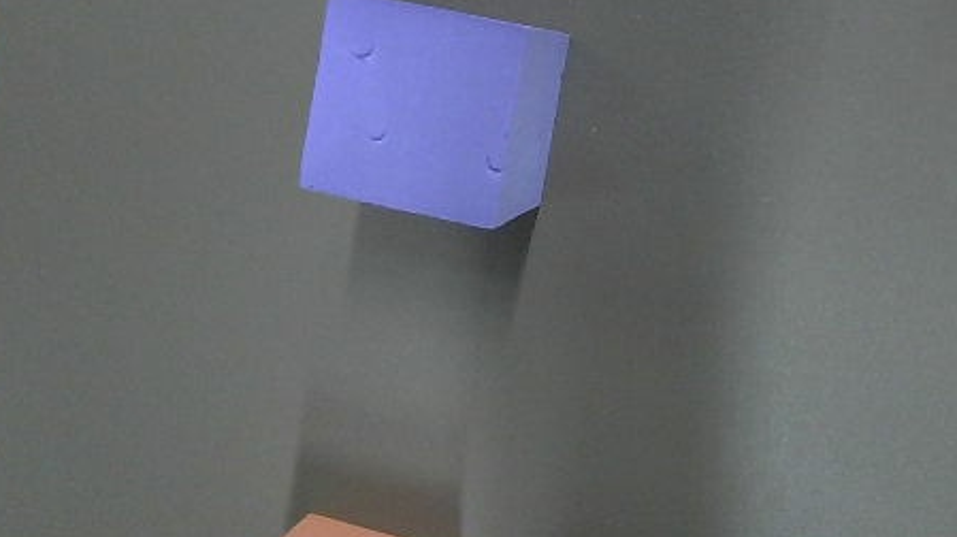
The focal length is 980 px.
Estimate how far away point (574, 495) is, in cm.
35.2
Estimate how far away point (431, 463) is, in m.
0.359
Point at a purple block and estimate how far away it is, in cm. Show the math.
Location: (433, 99)
Edges: (412, 211), (451, 10)
Size in pixels = √((451 - 412)² + (211 - 10)²) = 205 px
Real size ≈ 6.0 cm
Depth = focal length · real size / size in pixels = 980 · 6.0 / 205 = 28.7 cm
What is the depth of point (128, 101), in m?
0.367
